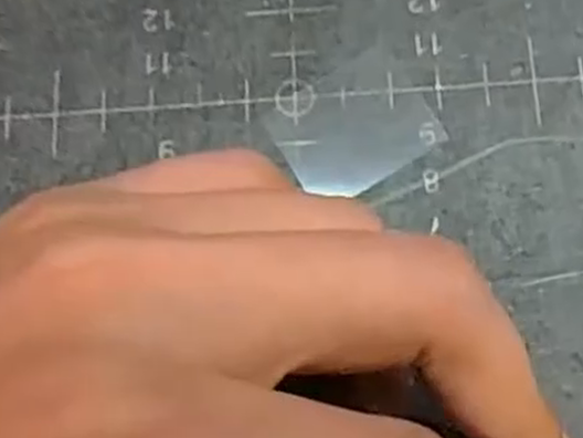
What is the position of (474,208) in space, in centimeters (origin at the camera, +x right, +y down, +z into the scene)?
(3.7, -0.2, 16.4)

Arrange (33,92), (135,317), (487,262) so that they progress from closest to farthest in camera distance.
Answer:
(135,317)
(487,262)
(33,92)

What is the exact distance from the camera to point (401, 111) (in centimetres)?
17.1

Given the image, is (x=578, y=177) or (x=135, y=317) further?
(x=578, y=177)

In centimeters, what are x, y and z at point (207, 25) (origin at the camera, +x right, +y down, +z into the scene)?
(-1.8, -4.1, 18.2)

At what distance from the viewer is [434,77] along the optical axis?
0.565ft

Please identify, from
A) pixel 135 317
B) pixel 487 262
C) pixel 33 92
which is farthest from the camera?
pixel 33 92

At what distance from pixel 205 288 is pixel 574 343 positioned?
81mm

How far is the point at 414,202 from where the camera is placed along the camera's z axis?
6.53 inches

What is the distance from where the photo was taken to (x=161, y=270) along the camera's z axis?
0.358 feet

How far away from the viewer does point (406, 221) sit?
0.541ft

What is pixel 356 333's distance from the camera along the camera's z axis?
0.375 feet

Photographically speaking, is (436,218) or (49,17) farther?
(49,17)

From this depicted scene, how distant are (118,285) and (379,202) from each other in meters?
0.073

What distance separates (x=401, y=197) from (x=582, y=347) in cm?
4.6

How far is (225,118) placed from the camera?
0.576 feet

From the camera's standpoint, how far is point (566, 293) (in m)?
0.157

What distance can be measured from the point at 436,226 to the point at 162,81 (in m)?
0.065

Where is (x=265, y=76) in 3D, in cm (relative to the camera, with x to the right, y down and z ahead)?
(-0.5, -3.0, 17.7)

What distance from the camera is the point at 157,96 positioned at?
0.586 ft

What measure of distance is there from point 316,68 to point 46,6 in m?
0.061

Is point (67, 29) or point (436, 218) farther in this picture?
point (67, 29)

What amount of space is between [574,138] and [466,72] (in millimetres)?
26
